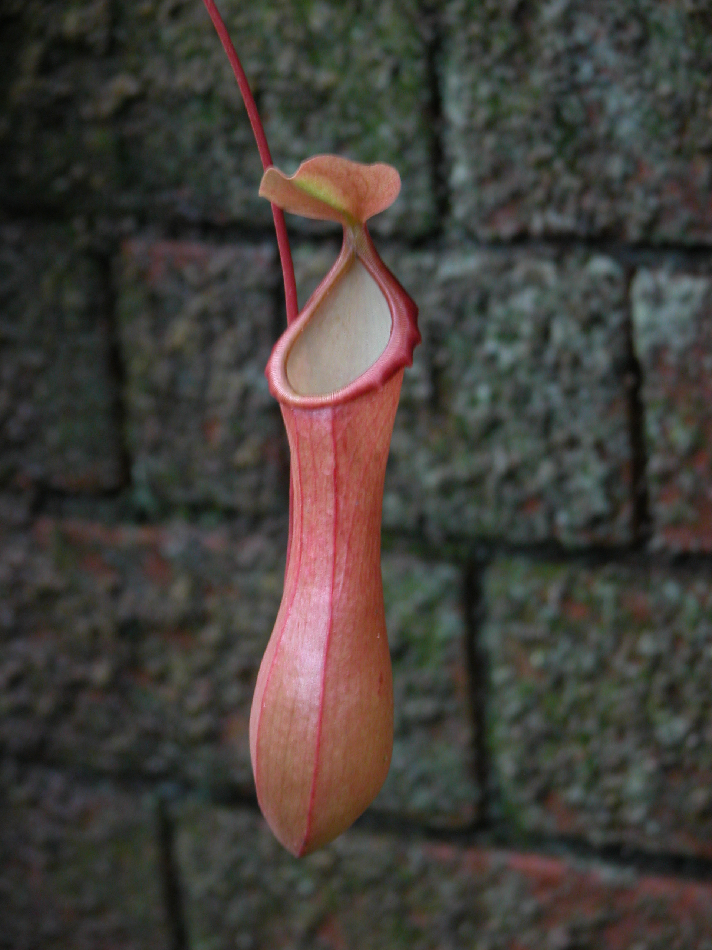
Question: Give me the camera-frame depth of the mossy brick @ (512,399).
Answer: 33.1 cm from the camera.

